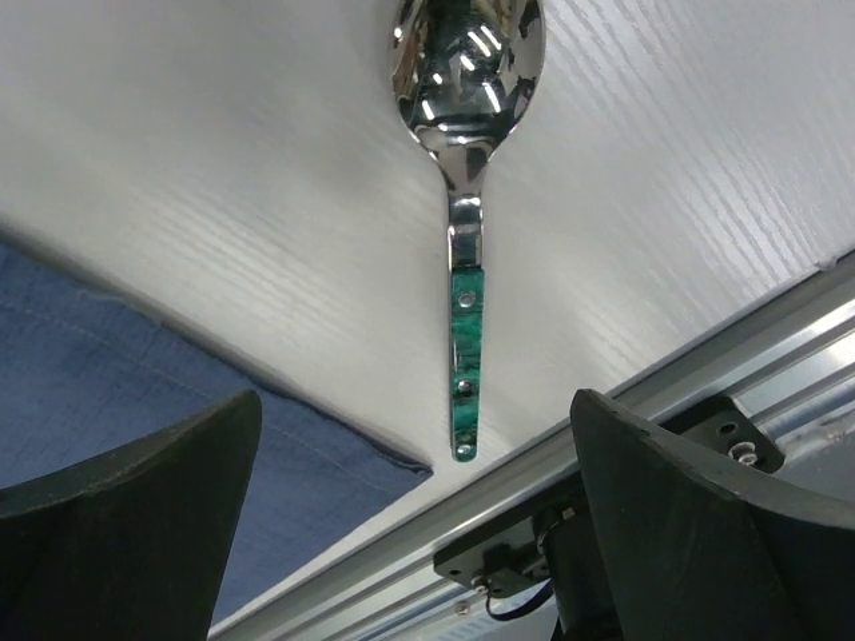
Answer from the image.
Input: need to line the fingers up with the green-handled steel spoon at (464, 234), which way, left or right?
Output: right
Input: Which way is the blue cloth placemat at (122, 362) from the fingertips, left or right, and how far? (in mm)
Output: left 118 mm
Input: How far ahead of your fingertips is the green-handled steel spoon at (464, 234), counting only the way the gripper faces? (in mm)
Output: 57 mm
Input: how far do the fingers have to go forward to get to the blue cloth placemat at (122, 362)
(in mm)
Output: 42 mm
